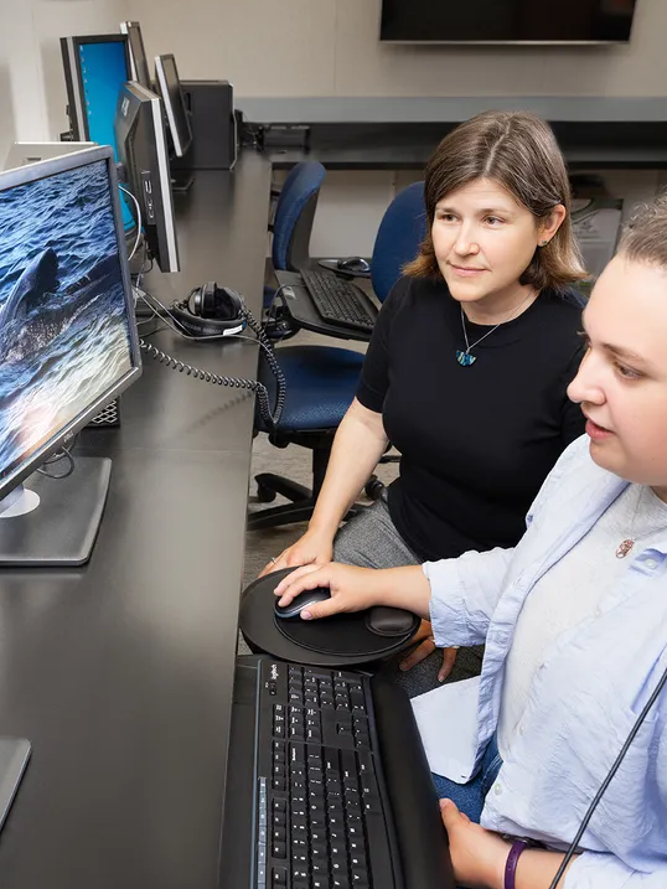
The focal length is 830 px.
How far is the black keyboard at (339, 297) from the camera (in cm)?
226.0
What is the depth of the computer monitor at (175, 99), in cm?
306.1
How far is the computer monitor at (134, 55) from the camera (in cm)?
251.8
